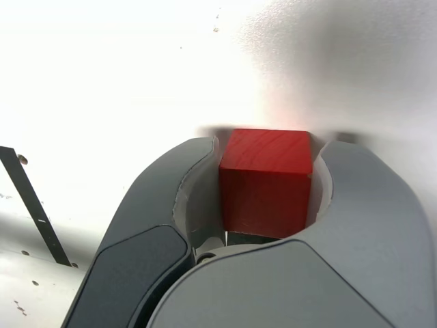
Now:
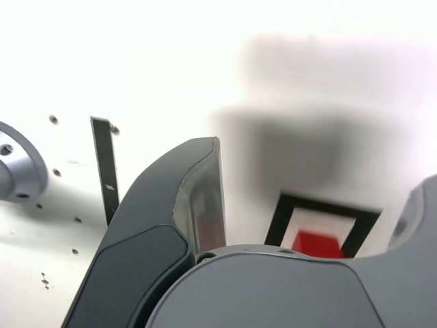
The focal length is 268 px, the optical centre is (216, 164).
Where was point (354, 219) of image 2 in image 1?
hidden
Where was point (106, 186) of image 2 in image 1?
[38, 219]
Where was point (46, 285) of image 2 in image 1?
[23, 311]
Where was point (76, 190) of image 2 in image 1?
[12, 223]
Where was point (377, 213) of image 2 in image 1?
hidden
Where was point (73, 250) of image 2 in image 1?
[33, 281]
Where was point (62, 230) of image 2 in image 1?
[16, 262]
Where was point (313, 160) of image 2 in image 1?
hidden
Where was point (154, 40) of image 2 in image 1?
[21, 50]
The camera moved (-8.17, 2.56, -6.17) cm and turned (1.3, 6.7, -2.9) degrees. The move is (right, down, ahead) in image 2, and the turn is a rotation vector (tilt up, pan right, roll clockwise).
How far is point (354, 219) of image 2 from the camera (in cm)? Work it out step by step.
Same point in image 1: hidden, so can't triangulate
Depth by eye ≈ 26.2 cm
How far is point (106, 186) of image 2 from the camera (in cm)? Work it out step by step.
Same point in image 1: (38, 219)
Lens distortion: small
Corrected for the turn = (38, 219) rotated by (-1.3, -6.7, 2.9) degrees = (-15, 220)
Shift in x = -15 - 106 = -121 px
Pixels from centre = -15 - 216 = -231 px
Depth = (focal length × move right - pixels from centre × move ahead) / shift = (268 × (-8.17) - (-231) × (-6.17)) / (-121) = (-2189.56 - 1425.27) / (-121) = -3614.83 / (-121) = 29.9 cm
